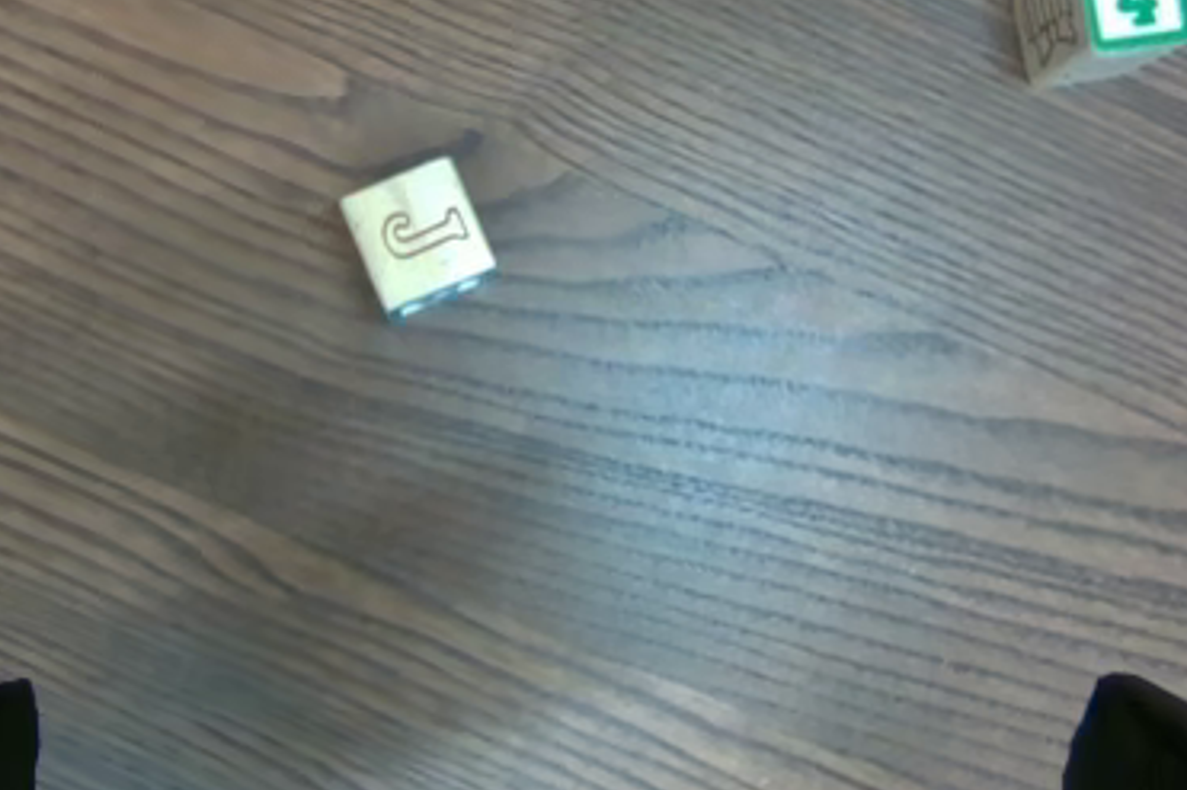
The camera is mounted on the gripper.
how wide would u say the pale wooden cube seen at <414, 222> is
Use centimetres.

2.9 cm, roughly.

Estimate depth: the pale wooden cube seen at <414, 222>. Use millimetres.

It's about 255 mm away.

